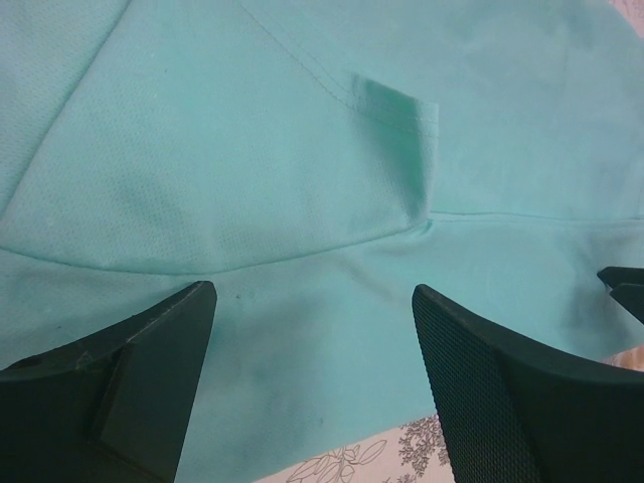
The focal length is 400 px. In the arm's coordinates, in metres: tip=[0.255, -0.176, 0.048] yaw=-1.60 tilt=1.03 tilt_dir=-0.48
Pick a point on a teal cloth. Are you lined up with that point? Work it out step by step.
Teal cloth: at (237, 145)
Going straight down, the gripper lands at: (272, 286)
Offset right in the picture ≈ -0.017 m
Offset up in the picture ≈ 0.060 m
Picture right, in the arm's axes = (cos(yaw), sin(yaw)) = (cos(-1.60), sin(-1.60)) = (-0.029, -1.000)
Picture up, in the arm's axes = (-sin(yaw), cos(yaw)) = (1.000, -0.029)
Move = offset right × picture right + offset up × picture up = -0.017 × (-0.029, -1.000) + 0.060 × (1.000, -0.029) = (0.060, 0.015) m
Target = tip + move = (0.255, -0.176) + (0.060, 0.015) = (0.315, -0.161) m
Distance to move = √(0.060² + 0.015²) = 0.062 m
Lined up (within 0.02 m)? 0.062 ≥ 0.02, so no
